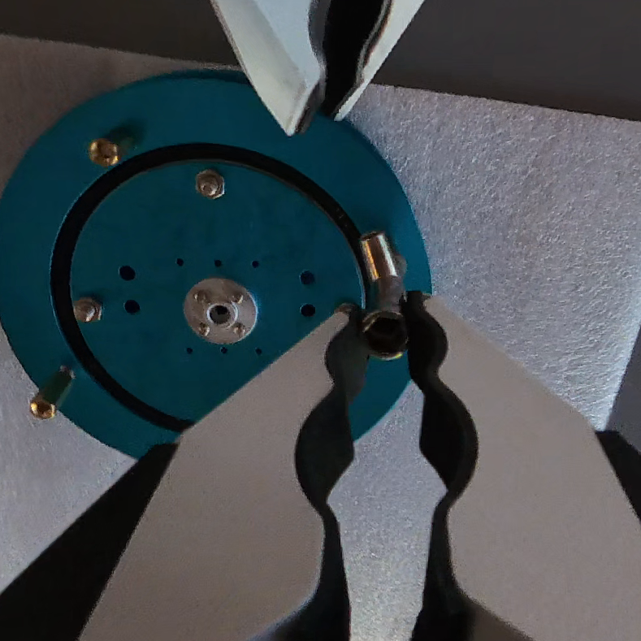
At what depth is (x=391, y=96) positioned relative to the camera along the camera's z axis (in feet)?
0.63

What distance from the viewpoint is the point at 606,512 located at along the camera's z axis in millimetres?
77

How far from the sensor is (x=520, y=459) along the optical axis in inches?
3.45

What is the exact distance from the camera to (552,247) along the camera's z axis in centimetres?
21.0

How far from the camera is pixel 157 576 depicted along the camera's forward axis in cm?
7.5

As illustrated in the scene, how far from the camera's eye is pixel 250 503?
85 millimetres

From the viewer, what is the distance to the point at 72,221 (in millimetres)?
184
